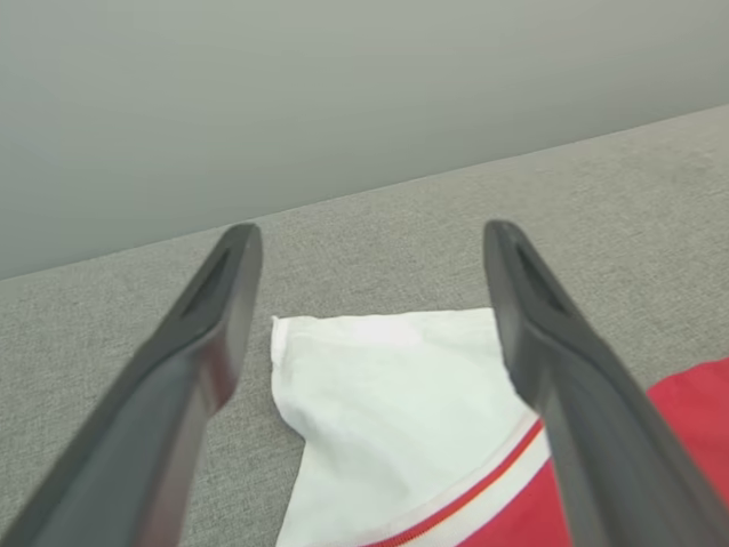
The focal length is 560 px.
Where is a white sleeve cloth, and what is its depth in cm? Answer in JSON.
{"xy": [395, 399], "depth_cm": 23.6}
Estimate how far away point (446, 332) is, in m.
0.266
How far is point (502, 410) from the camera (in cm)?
23.1
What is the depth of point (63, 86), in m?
0.435
